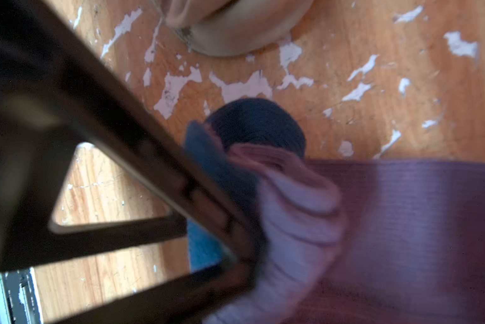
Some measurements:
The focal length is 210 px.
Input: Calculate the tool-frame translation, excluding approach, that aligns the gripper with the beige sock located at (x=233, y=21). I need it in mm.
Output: Right 4 millimetres, up 100 millimetres
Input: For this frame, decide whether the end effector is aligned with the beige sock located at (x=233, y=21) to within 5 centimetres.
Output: No
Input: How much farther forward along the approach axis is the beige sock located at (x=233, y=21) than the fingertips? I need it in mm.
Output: 41 millimetres
